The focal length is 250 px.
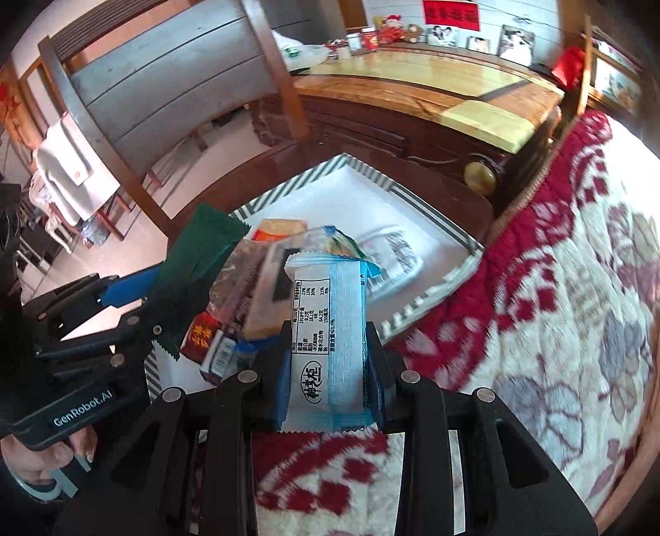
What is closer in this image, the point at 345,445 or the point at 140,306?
the point at 140,306

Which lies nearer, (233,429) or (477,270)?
(233,429)

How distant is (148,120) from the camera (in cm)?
28.0

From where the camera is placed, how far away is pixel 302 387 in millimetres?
91

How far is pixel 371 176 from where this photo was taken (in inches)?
11.49

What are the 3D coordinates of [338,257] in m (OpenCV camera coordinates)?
(0.005, -0.006, 0.113)

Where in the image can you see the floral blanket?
(557,309)

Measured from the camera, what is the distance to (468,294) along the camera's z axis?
0.223 m

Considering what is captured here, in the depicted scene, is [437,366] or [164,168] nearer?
[437,366]

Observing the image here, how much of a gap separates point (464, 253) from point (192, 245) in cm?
22.3

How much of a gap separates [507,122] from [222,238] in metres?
0.536

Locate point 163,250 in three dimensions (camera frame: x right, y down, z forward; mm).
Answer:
(-836, -100, 1114)

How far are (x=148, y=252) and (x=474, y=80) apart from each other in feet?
5.360

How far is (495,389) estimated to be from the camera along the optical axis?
159 millimetres

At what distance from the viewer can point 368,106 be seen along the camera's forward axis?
55.0 centimetres

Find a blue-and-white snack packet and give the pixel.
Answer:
(330, 326)

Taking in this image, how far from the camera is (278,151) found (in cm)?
44.8

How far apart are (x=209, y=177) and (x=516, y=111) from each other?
154.2 cm

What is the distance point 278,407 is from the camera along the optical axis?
0.070m
